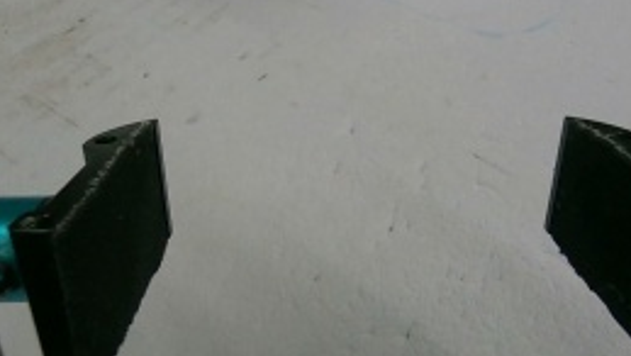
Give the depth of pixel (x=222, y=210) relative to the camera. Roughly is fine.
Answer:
Approximately 16 cm
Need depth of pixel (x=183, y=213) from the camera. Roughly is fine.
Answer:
Approximately 16 cm
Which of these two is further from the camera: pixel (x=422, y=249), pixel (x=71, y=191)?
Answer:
Pixel (x=422, y=249)
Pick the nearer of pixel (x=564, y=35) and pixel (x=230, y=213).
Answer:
Pixel (x=230, y=213)
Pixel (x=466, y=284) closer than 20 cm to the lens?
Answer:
Yes
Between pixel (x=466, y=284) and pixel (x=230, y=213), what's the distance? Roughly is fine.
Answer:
Approximately 7 cm
